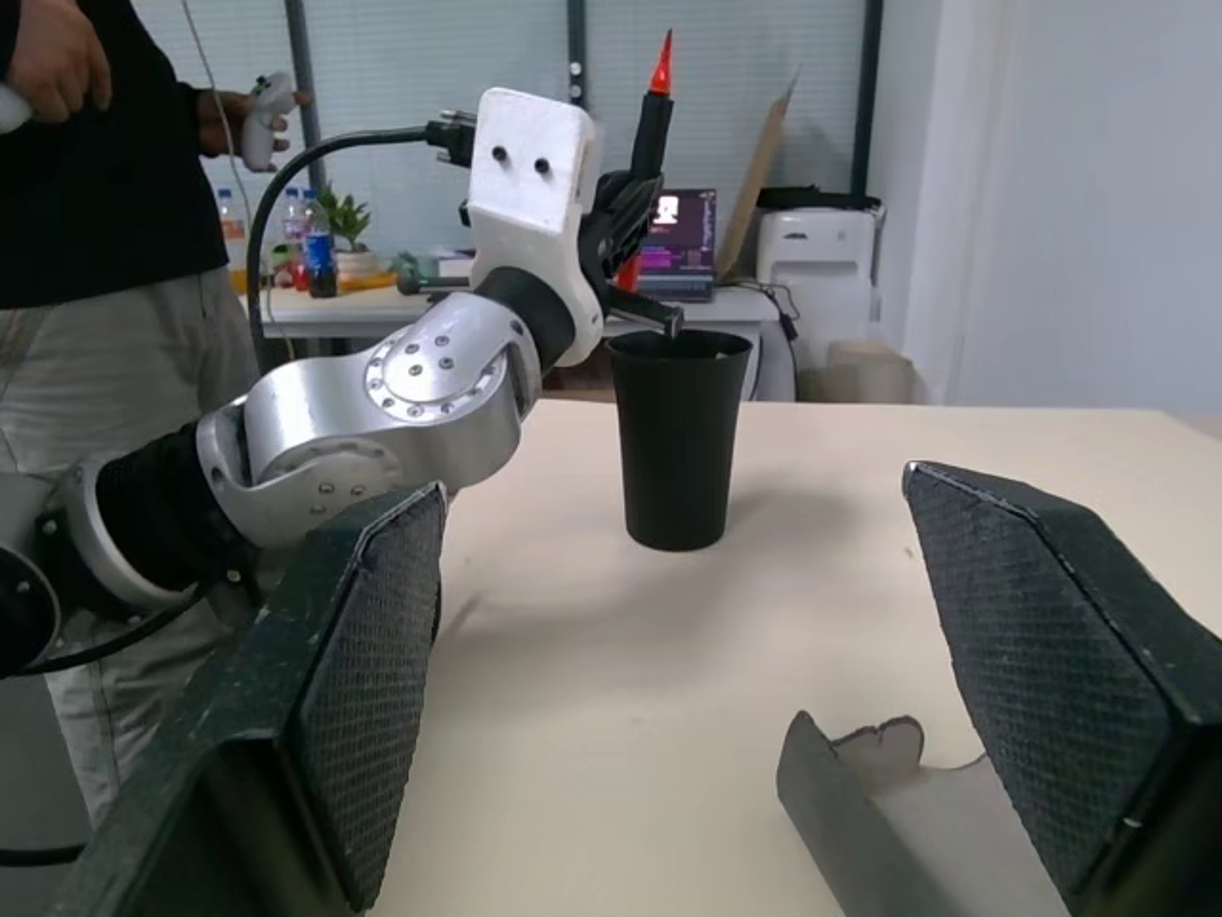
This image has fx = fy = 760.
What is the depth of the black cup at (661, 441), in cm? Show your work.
Actual size ~ 6.2 cm
Endpoints: (621, 443), (733, 439)
Apparent size = sqrt((733 - 621)**2 + (443 - 439)**2) = 112 px
Distance = focal length * actual size / apparent size = 760 * 6.2 / 112 = 42.1 cm
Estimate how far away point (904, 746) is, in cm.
25.1
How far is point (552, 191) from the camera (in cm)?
27.8
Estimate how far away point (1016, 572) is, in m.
0.07
